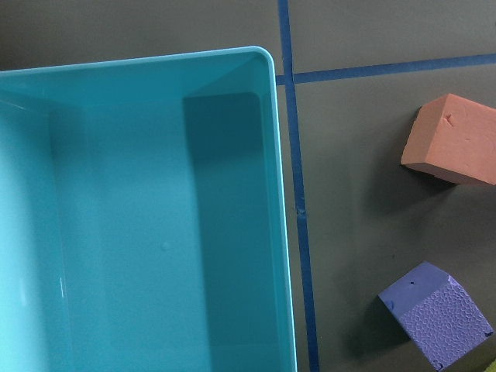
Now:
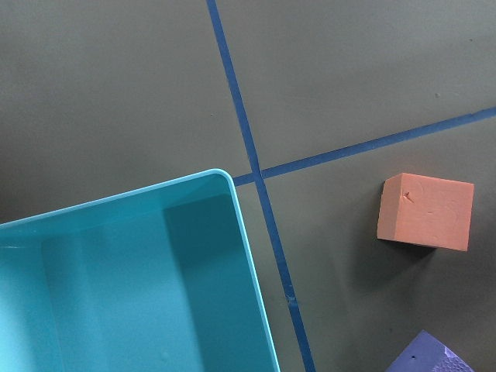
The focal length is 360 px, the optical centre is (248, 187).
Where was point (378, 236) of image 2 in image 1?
[402, 162]
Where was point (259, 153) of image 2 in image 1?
[294, 54]
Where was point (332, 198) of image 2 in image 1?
[363, 116]
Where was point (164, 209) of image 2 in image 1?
[184, 98]
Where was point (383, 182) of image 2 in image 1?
[419, 108]
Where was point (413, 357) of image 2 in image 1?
[412, 283]
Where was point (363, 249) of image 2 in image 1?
[383, 174]
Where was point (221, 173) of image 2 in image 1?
[262, 53]
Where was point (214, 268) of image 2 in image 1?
[227, 168]
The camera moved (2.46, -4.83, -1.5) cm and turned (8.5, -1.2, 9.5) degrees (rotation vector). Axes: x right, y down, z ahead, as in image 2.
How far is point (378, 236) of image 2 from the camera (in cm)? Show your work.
In image 1: (402, 162)
Lens distortion: small
With the camera's turn undone = (402, 162) rotated by (-8.5, 1.2, -9.5) degrees = (408, 189)
Shift in y = 189 − 236 = -47 px
Pixels from centre = 189 − 187 = 2 px
Depth = (focal length × move down − pixels from centre × move ahead) ÷ shift = (360 × (-4.83) − 2 × (-1.5)) ÷ (-47) = (-1738.8 − (-3)) ÷ (-47) = -1735.8 ÷ (-47) = 36.9 cm
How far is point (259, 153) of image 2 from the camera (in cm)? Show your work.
In image 1: (294, 54)
Lens distortion: small
With the camera's turn undone = (294, 54) rotated by (-8.5, 1.2, -9.5) degrees = (282, 105)
Shift in y = 105 − 153 = -48 px
Pixels from centre = 105 − 187 = -82 px
Depth = (focal length × move down − pixels from centre × move ahead) ÷ shift = (360 × (-4.83) − (-82) × (-1.5)) ÷ (-48) = (-1738.8 − 123) ÷ (-48) = -1861.8 ÷ (-48) = 38.8 cm
